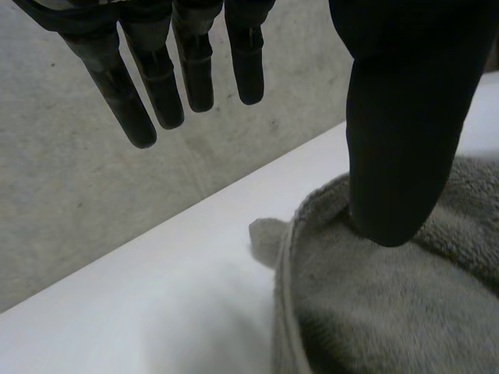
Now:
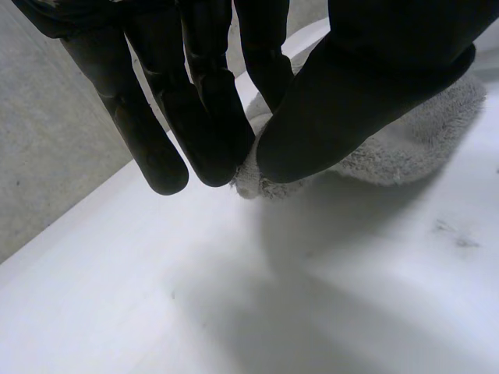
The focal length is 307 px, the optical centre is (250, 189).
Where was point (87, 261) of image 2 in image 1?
[150, 340]
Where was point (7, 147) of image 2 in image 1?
[80, 164]
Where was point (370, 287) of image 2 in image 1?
out of view
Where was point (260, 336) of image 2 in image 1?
out of view
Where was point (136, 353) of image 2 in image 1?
out of view
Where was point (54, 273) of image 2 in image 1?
[102, 341]
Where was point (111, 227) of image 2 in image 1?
[182, 292]
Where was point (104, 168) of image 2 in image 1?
[171, 204]
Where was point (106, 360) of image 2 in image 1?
out of view
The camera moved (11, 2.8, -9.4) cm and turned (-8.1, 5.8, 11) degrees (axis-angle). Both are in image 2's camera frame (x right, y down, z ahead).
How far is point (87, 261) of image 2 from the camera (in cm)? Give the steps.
Match in image 1: (150, 340)
Lens distortion: small
Without the rotation = (150, 340) rotated by (8.1, -5.8, -11) degrees = (148, 312)
Shift in x = 148 - 87 = 61 px
Pixels from centre = 148 - 250 = -102 px
Depth = (focal length * move right - pixels from centre * move ahead) / shift = (307 * 11 - (-102) * (-9.4)) / 61 = (3377 - 958.8) / 61 = 2418.2 / 61 = 39.6 cm
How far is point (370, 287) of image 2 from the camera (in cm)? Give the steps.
Match in image 1: out of view, so can't triangulate
Depth by eye: about 18.0 cm
